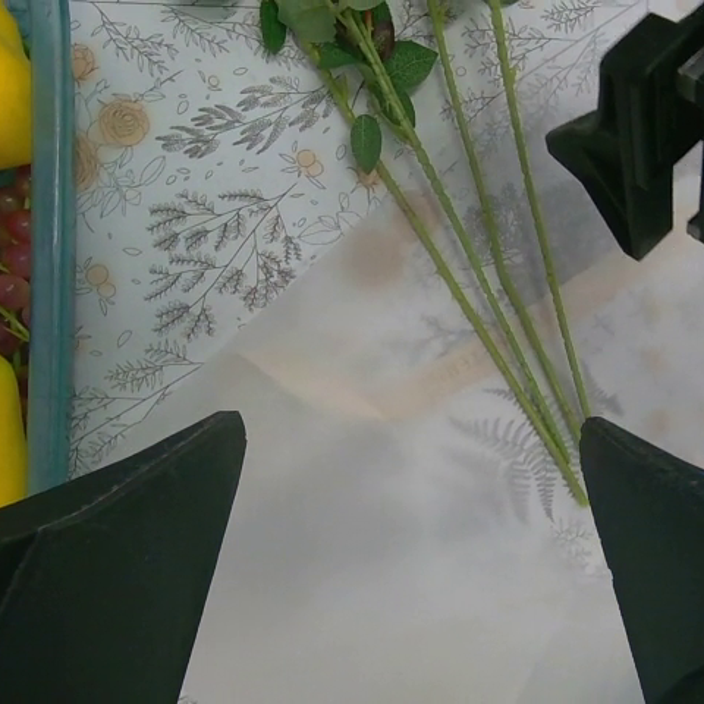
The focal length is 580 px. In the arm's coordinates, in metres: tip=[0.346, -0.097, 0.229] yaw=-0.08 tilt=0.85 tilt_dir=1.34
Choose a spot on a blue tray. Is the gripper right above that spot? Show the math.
Blue tray: pixel (47, 182)
Spot straight below the gripper: (355, 372)
Offset right in the image: about -0.139 m
Offset up in the image: about 0.089 m
Image right, in the arm's axes = (cos(yaw), sin(yaw)) = (cos(-0.08), sin(-0.08)) = (0.997, -0.080)
Image up, in the arm's axes = (-sin(yaw), cos(yaw)) = (0.080, 0.997)
Move = offset right * image right + offset up * image up = -0.139 * (0.997, -0.080) + 0.089 * (0.080, 0.997) = (-0.131, 0.100) m
New position = tip + move = (0.346, -0.097) + (-0.131, 0.100) = (0.215, 0.003) m
Distance to move = sqrt((-0.131)^2 + 0.100^2) = 0.165 m
Lined up (within 0.02 m)? 0.165 >= 0.02, so no
